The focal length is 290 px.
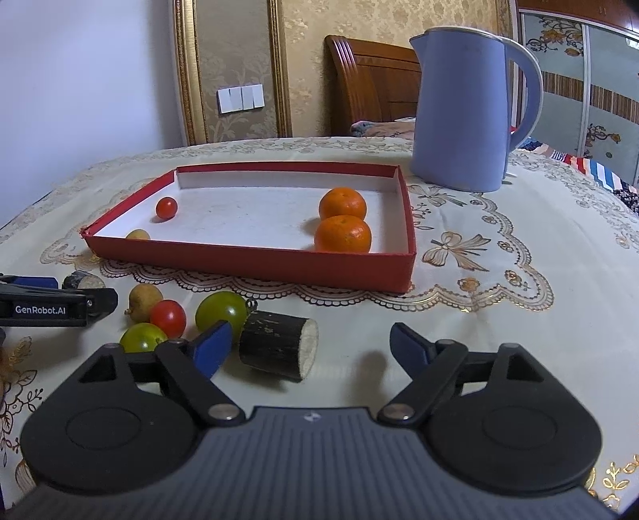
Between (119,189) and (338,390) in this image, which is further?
(119,189)

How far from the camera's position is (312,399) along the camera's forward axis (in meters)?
0.141

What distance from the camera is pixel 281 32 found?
89.4cm

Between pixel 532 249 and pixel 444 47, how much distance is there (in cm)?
27.6

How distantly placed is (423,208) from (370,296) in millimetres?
160

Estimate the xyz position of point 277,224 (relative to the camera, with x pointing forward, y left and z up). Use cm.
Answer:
(29.8, 3.4, 2.9)

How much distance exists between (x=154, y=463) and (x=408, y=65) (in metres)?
1.677

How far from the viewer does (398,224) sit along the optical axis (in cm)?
28.0

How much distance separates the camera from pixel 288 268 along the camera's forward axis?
208 millimetres

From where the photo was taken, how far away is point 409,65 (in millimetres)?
1265

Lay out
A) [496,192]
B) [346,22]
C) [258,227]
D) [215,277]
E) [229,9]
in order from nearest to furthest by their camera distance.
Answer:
[215,277] → [258,227] → [496,192] → [229,9] → [346,22]

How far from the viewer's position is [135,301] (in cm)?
17.8

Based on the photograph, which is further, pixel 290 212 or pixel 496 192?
pixel 496 192

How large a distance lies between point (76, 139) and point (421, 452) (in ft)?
3.751

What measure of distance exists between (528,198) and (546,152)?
6.105 ft

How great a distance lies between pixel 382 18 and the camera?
3.741 feet

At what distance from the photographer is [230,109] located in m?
0.945

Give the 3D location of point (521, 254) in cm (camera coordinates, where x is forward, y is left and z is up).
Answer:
(23.1, -19.9, -0.1)

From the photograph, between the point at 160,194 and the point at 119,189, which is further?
the point at 119,189

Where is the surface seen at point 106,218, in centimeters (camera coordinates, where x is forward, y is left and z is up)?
(28.4, 23.7, 4.1)

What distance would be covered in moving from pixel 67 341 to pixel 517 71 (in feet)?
11.649

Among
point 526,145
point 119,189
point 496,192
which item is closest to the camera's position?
point 496,192

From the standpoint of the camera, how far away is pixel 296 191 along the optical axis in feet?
1.190
